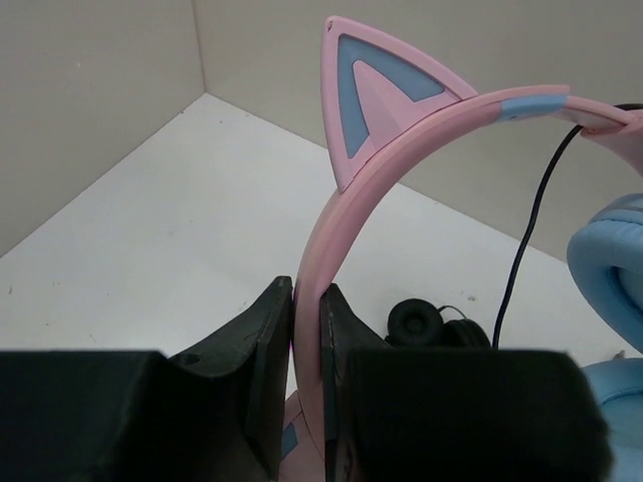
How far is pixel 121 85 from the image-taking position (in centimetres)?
55.0

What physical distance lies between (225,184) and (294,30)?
24.5 cm

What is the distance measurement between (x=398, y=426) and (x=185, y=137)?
70.5cm

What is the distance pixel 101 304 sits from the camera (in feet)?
1.61

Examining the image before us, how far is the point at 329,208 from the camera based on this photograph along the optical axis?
131 millimetres

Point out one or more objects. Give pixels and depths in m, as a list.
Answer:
- pink headband (354,229): 0.130 m
- pink headphones (611,263): 0.163 m
- cat ear (377,95): 0.131 m

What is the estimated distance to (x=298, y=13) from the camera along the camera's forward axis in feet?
1.74

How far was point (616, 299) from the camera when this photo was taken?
0.18 metres

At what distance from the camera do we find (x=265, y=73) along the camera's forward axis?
0.63 m

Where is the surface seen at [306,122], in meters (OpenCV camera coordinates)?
(-0.025, -0.207, 0.666)

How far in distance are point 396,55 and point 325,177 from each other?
52.8 centimetres

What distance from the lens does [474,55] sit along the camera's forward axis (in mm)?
460

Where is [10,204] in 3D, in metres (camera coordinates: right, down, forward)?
(-0.384, -0.050, 0.482)

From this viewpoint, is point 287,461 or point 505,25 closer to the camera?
point 287,461

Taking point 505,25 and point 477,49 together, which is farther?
point 477,49

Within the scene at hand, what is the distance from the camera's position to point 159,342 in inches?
18.68

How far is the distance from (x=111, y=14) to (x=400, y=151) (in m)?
0.52

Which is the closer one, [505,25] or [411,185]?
[505,25]
